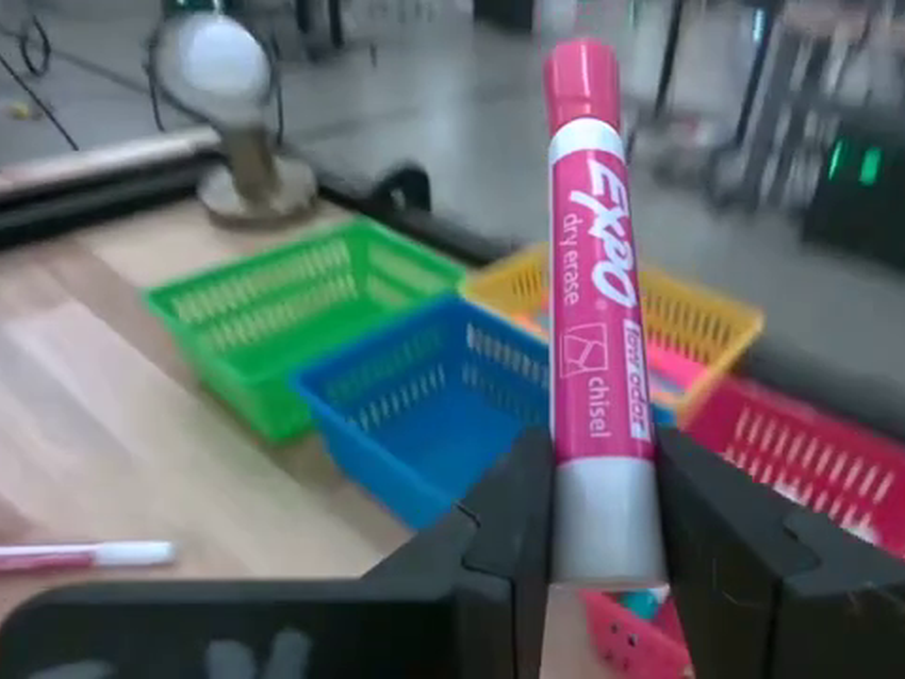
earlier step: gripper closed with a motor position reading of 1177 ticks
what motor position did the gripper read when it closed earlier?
1177 ticks
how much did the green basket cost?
i can't tell the price of the green basket from a photo.
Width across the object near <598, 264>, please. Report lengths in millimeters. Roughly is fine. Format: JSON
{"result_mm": 16}
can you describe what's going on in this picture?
a black gripper holds a pink expo dry erase marker upright above a wooden table with green, blue, yellow and pinkish-red plastic baskets, with another marker lying at the left and a blurry room behind.
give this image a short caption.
gripper holding a marker near colorful baskets
